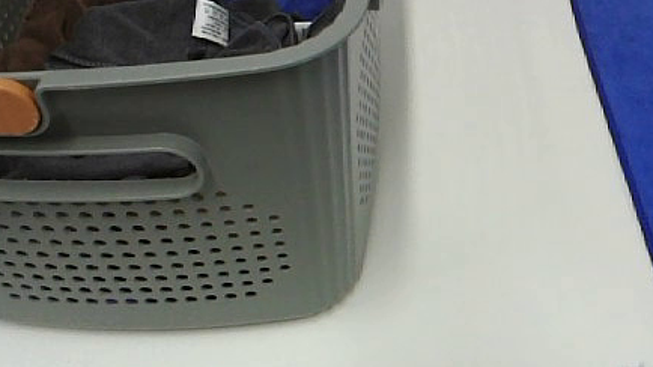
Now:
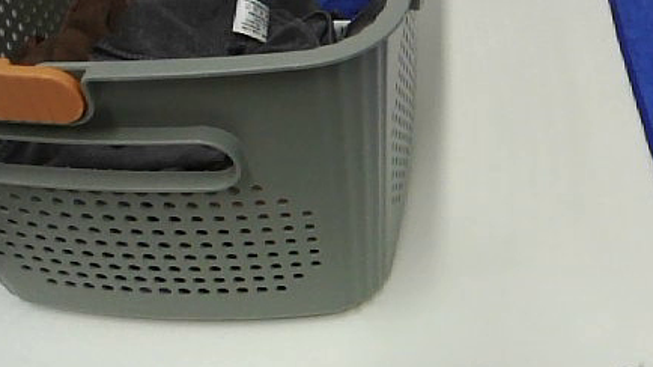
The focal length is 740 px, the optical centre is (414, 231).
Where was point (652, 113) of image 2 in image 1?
[614, 106]
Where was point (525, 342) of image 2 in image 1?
[498, 337]
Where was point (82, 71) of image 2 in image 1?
[35, 80]
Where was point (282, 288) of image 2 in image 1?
[251, 293]
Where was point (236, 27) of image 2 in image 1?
[196, 32]
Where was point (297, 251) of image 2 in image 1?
[265, 256]
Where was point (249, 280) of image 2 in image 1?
[217, 287]
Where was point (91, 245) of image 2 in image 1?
[53, 258]
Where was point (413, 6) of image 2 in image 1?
[372, 6]
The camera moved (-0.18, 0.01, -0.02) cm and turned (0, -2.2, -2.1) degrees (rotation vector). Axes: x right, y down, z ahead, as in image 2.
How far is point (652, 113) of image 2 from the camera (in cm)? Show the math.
In image 1: (614, 106)
Lens distortion: small
Without the rotation = (614, 106) rotated by (0, 2.2, 2.1) degrees = (649, 113)
Parallax in x = 649 - 652 = -3 px, too small to triangulate
Depth by eye ~ 54.3 cm
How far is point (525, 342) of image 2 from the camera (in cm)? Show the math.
In image 1: (498, 337)
Lens distortion: small
Without the rotation = (498, 337) rotated by (0, 2.2, 2.1) degrees = (523, 341)
Parallax in x = 523 - 525 = -2 px, too small to triangulate
Depth by eye ~ 41.7 cm
